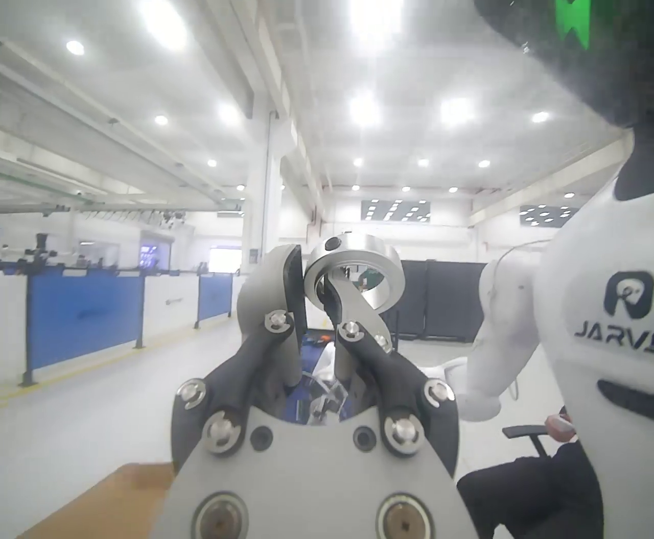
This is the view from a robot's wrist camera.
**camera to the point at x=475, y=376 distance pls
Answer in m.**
0.47 m

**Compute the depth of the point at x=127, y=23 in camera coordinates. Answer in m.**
2.94 m

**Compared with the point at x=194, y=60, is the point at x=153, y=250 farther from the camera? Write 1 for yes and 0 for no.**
1

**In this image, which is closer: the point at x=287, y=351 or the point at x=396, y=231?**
the point at x=287, y=351

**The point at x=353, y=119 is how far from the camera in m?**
5.36 m

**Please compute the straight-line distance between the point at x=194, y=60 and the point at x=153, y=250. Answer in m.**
4.39 m

